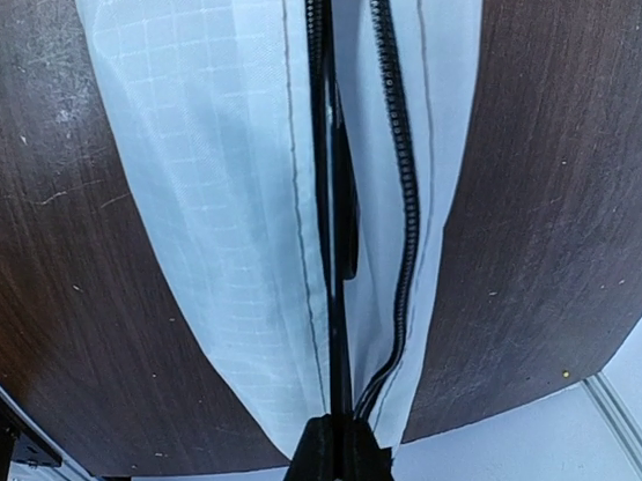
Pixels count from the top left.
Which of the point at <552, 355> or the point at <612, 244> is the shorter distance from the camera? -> the point at <612, 244>
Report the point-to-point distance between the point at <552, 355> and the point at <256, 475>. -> 14.0 inches
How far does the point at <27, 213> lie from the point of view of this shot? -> 6.0 inches
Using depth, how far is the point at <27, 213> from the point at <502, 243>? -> 10.7 inches
